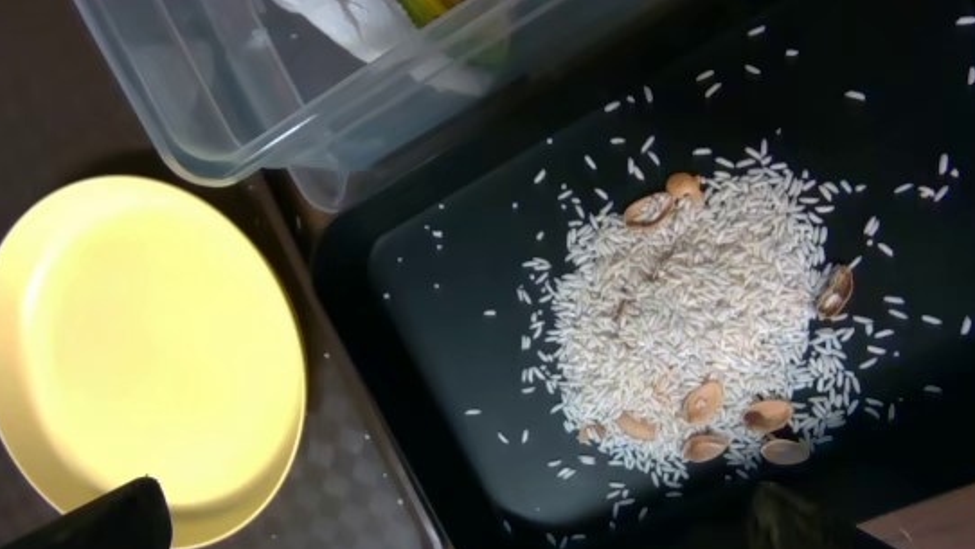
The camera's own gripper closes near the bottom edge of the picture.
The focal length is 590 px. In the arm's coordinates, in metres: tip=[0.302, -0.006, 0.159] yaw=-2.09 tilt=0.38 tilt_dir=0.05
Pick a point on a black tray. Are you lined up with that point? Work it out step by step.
Black tray: pixel (887, 49)
Where the gripper would land: (531, 358)
Gap right in the image ≈ 0.129 m
Gap up in the image ≈ 0.121 m
Image right, in the arm's axes = (cos(yaw), sin(yaw)) = (cos(-2.09), sin(-2.09)) = (-0.496, -0.868)
Image up, in the arm's axes = (-sin(yaw), cos(yaw)) = (0.868, -0.496)
Move = gap right * image right + gap up * image up = 0.129 * (-0.496, -0.868) + 0.121 * (0.868, -0.496) = (0.041, -0.172) m
Goal = tip + move = (0.302, -0.006) + (0.041, -0.172) = (0.343, -0.178) m
Length of the move = sqrt(0.041^2 + (-0.172)^2) = 0.177 m
Lined up (within 0.02 m)? 0.177 >= 0.02, so no
